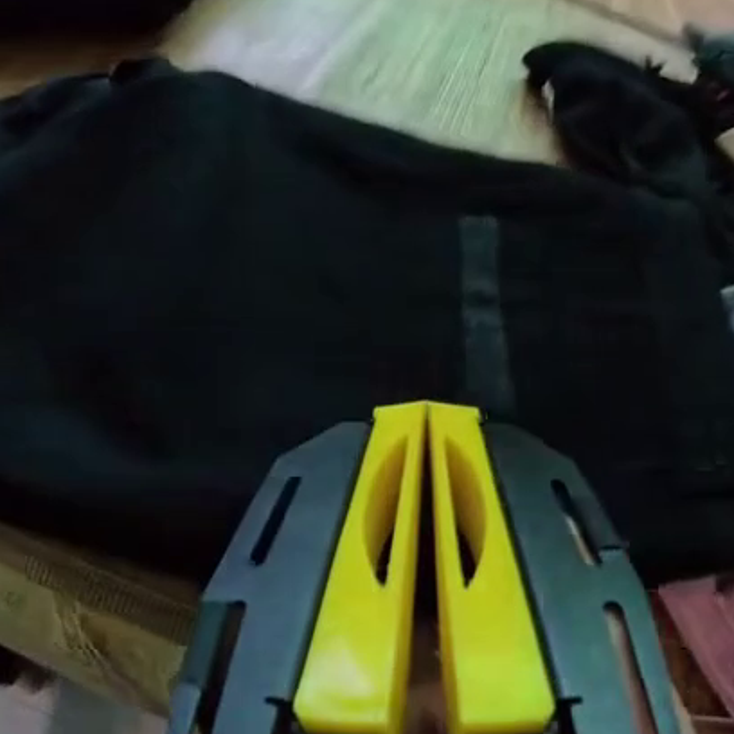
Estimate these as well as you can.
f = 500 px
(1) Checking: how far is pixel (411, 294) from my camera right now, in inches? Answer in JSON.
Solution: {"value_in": 8.7}
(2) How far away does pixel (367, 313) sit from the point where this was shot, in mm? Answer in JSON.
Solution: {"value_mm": 214}
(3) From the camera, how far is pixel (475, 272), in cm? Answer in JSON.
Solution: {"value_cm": 22.7}
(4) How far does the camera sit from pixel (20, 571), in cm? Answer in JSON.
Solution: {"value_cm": 17.1}
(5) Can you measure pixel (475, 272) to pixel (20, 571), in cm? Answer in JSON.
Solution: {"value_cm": 23.8}
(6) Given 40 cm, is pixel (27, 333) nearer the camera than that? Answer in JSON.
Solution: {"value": true}
